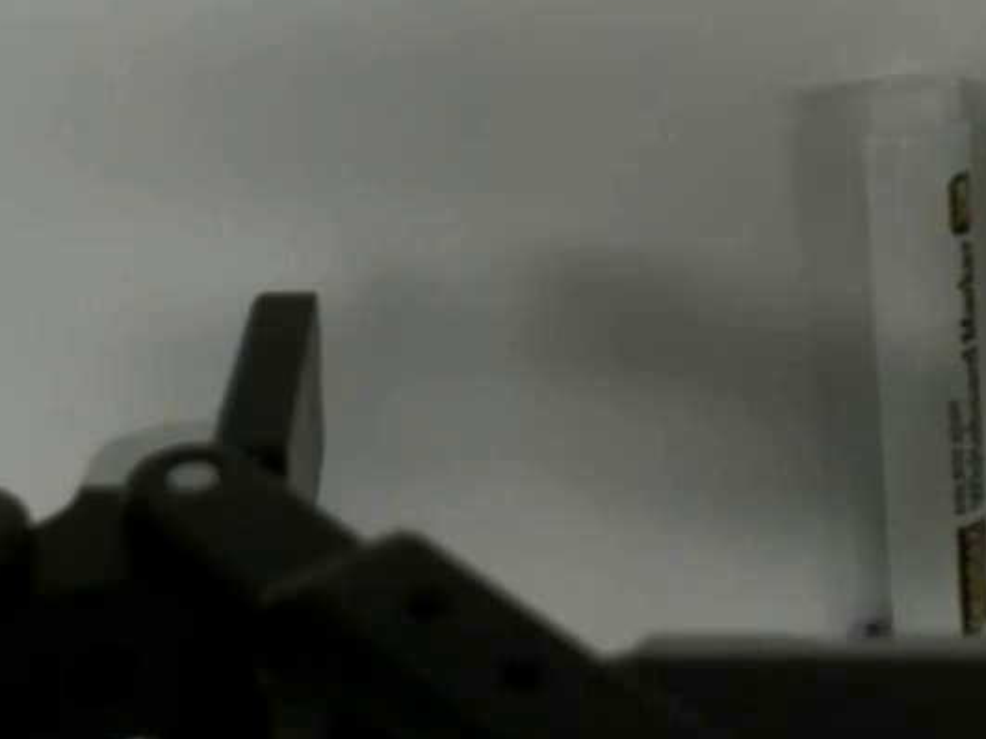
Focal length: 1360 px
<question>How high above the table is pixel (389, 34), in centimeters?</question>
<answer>0.0</answer>
